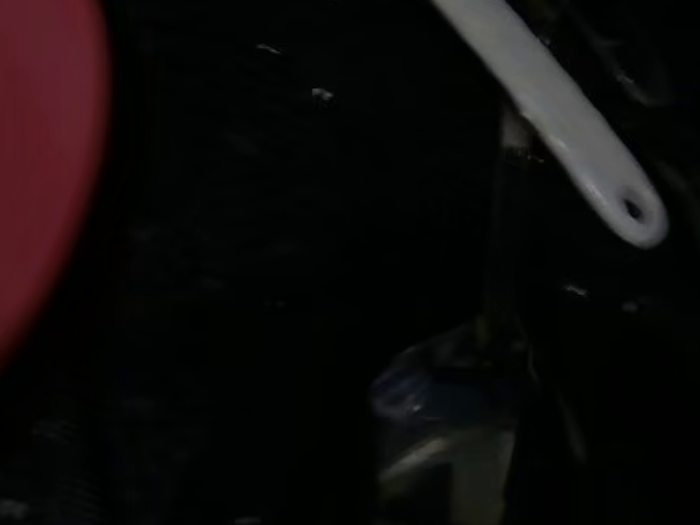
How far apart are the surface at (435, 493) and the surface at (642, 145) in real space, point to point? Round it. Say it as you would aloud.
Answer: Three inches.
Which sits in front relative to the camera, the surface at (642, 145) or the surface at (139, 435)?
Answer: The surface at (139, 435).
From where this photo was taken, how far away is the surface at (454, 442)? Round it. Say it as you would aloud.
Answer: Three inches.
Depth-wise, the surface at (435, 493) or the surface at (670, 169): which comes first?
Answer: The surface at (435, 493).
